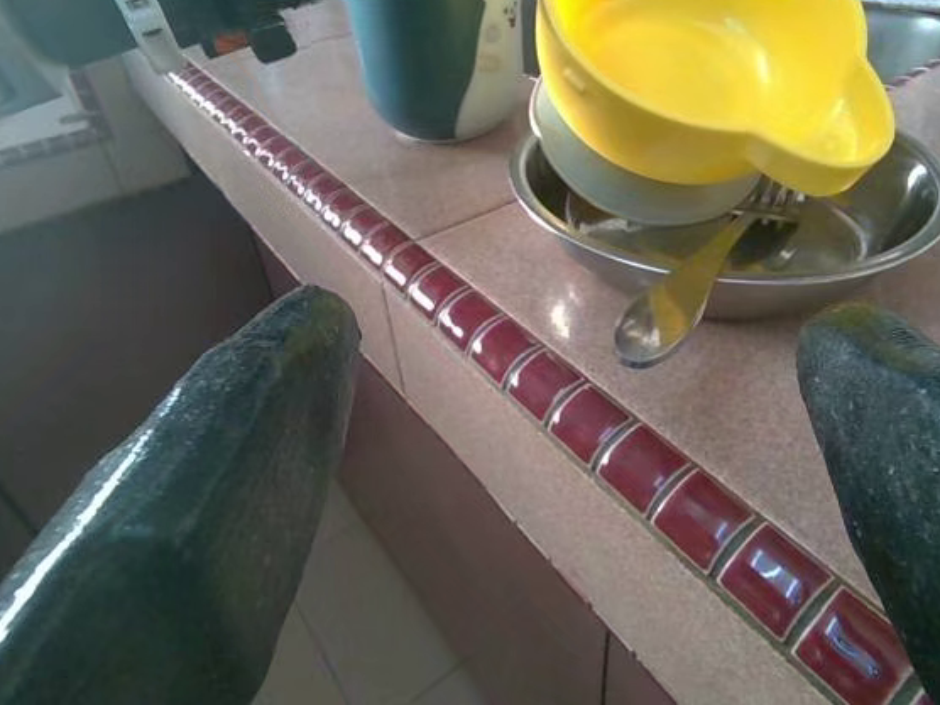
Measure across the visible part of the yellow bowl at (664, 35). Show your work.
Real size ≈ 10.5 cm
Edge pixels: (538, 25), (863, 51)
Apparent size = √((863 - 538)² + (51 - 25)²) = 326 px
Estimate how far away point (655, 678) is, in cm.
19.7
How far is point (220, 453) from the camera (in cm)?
6.0
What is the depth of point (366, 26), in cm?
29.8
